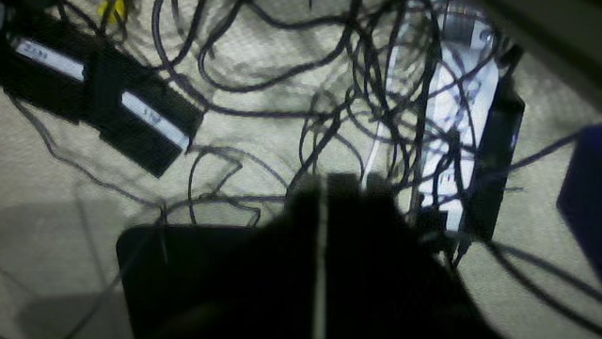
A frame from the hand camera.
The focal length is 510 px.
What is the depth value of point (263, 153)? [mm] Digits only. 785
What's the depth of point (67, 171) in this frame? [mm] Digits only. 849
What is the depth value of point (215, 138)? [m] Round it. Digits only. 0.78
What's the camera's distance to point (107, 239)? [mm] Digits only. 898
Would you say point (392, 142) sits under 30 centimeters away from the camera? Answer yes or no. No
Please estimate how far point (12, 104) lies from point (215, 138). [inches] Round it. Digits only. 12
